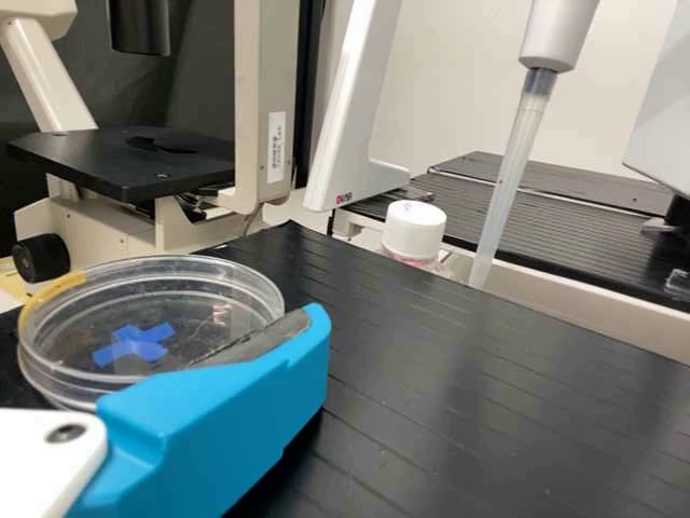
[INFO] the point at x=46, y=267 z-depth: 51 centimetres.
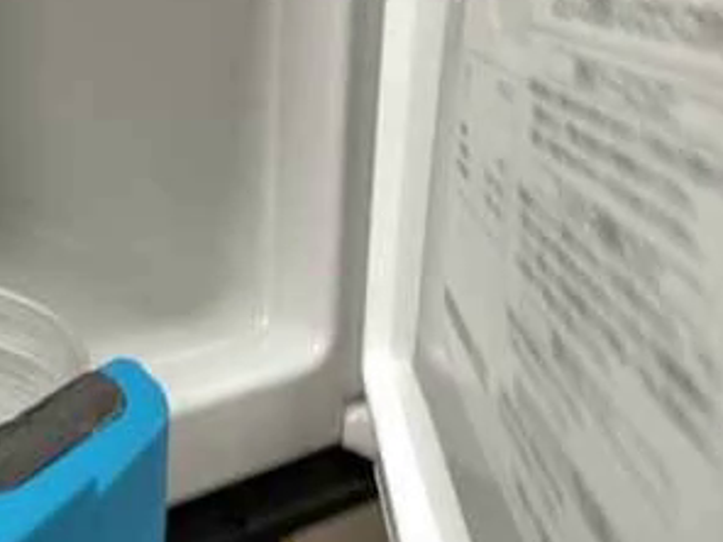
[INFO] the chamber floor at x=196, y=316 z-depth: 40 centimetres.
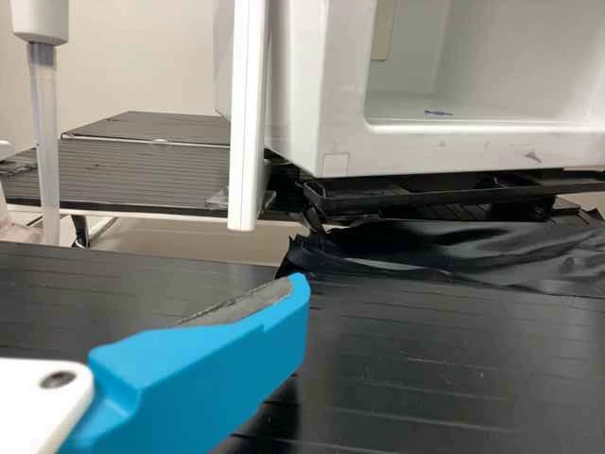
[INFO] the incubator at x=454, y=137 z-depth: 33 centimetres.
